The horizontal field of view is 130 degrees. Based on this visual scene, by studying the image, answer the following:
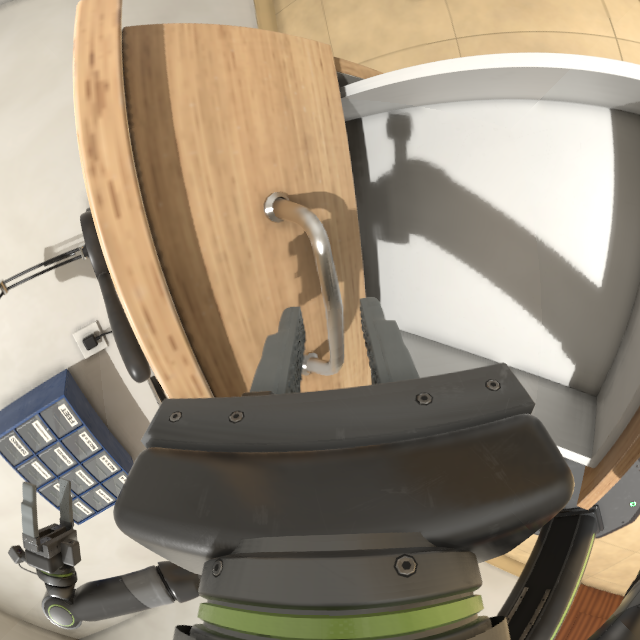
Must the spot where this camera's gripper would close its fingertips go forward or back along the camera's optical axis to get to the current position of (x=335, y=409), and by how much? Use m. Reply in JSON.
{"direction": "back", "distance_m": 0.094}

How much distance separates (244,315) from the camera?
0.593 ft

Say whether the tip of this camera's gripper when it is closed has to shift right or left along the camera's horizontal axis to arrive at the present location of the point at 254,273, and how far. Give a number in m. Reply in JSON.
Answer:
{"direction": "left", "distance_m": 0.049}

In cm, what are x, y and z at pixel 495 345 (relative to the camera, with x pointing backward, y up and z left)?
(-32.0, -3.3, -23.0)

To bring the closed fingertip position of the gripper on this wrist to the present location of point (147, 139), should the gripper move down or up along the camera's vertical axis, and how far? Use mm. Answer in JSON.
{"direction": "up", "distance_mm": 92}

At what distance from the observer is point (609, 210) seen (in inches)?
6.02

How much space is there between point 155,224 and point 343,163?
15.2cm

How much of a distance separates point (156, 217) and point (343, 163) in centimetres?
15.1

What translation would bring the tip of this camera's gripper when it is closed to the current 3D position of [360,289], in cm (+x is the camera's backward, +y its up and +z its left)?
(-9.6, 2.7, -3.1)

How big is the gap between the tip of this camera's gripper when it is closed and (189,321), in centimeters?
8.5

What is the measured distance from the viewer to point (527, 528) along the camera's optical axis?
0.037m

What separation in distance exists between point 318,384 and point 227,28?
292mm

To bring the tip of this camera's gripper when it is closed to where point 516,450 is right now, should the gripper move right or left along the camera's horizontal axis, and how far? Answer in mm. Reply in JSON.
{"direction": "right", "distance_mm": 36}

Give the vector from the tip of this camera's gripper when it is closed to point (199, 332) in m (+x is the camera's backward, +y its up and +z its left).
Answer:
(0.003, -0.009, 0.080)

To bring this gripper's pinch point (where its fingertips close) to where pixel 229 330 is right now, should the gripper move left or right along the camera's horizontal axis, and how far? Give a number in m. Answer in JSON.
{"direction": "left", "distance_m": 0.065}

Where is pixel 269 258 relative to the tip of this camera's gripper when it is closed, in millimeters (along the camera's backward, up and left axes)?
(-19, 39, 41)

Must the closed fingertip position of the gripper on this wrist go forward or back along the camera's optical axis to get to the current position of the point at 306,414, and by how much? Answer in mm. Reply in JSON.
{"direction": "back", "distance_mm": 94}

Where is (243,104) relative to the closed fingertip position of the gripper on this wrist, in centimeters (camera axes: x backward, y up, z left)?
(2.9, 13.2, 5.4)

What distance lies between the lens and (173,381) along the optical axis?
0.135 meters

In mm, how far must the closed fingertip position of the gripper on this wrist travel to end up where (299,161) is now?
112
